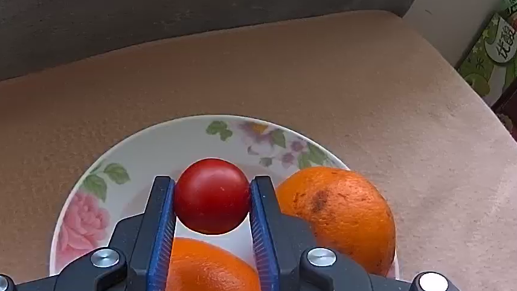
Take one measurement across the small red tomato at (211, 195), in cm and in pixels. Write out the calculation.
True span ≈ 2.5 cm
Endpoints: (211, 158), (211, 234)
Span in the image = 234 − 158 = 76 px
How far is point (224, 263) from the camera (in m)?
0.137
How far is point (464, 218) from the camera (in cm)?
22.8
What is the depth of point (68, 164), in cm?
21.6
